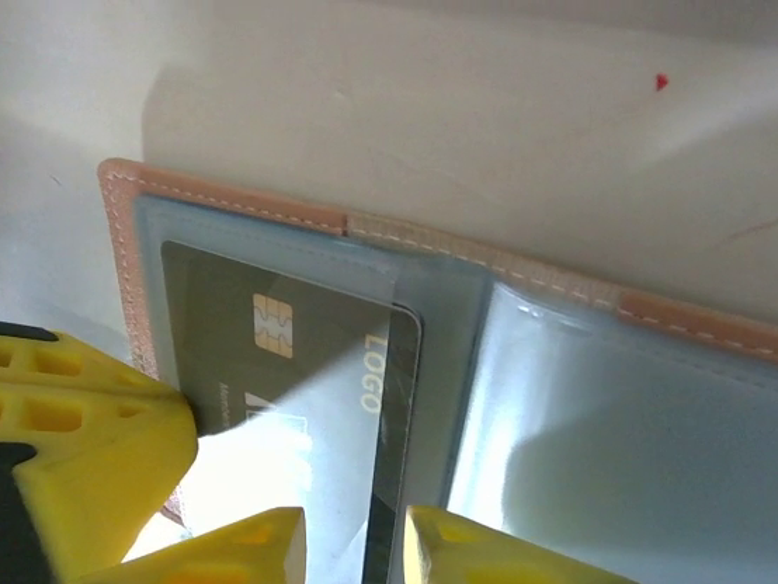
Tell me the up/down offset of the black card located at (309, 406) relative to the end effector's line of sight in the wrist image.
up: 0.5 inches
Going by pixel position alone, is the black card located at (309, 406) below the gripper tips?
no
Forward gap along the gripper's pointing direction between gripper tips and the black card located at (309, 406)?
about 0.8 inches
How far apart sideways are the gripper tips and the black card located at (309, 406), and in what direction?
left: 0.4 inches
